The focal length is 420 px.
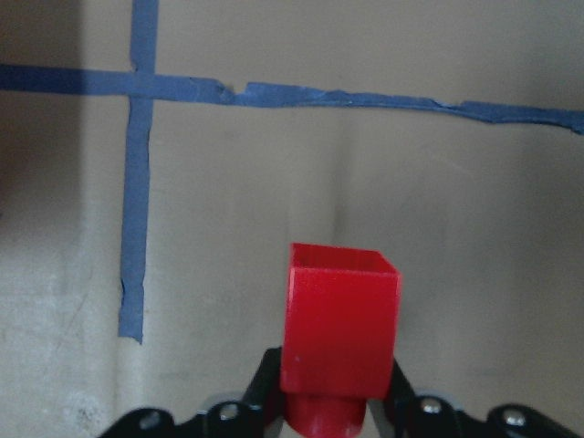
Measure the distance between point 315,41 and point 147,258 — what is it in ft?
0.372

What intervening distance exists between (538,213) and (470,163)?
0.038m

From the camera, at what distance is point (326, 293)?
11.7cm

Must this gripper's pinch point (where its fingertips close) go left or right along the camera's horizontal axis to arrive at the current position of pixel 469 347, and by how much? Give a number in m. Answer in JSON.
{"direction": "right", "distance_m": 0.066}

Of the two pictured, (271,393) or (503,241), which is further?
(503,241)

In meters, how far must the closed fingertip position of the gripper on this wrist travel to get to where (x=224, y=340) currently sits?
0.048

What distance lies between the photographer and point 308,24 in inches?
6.71

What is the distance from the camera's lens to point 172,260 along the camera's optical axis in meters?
0.177

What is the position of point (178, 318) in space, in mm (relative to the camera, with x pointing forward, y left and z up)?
(180, 51, -43)

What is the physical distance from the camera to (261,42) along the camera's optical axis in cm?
17.0

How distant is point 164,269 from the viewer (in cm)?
17.8

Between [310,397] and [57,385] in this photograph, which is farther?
[57,385]

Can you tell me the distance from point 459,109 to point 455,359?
109mm

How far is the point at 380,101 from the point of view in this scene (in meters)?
0.175

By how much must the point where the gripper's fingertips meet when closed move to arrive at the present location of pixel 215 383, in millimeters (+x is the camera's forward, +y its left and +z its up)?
(24, 46, -13)

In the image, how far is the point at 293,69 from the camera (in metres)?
0.172

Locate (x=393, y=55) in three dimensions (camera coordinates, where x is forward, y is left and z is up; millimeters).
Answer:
(173, -40, 66)

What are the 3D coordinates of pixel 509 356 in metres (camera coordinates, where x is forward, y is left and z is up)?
(0.188, -0.095, -0.063)

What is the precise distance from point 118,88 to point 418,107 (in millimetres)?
123

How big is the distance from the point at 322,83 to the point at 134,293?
0.118 meters

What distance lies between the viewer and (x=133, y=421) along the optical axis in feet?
0.343

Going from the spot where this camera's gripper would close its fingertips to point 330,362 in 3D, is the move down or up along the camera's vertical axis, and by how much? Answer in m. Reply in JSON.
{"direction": "up", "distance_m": 0.019}

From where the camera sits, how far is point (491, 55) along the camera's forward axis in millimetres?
175

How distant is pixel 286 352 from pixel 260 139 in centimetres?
9.0
